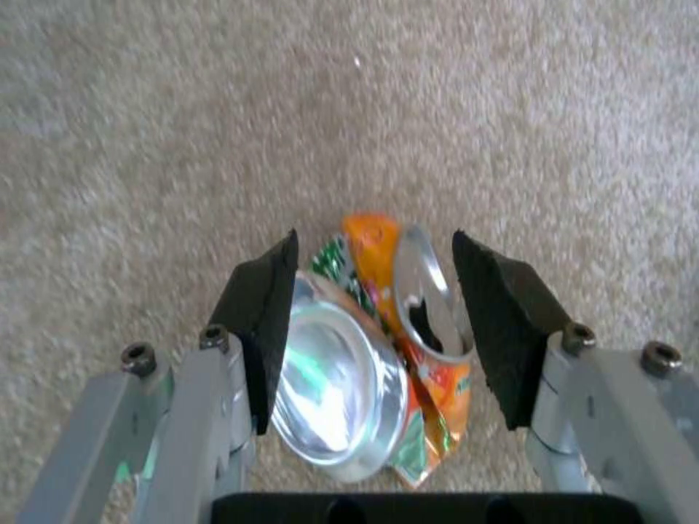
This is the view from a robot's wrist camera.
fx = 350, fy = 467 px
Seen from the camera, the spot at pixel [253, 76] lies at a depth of 21.3 cm.
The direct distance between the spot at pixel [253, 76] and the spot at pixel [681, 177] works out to 27.8 cm.
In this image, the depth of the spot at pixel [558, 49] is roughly 25.0 cm.
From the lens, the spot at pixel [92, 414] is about 6.5 cm away.
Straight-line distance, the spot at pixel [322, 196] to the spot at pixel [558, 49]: 19.3 cm.
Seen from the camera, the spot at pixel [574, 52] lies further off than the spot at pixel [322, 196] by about 5.5 cm.
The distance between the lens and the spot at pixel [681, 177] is 22.9 cm.
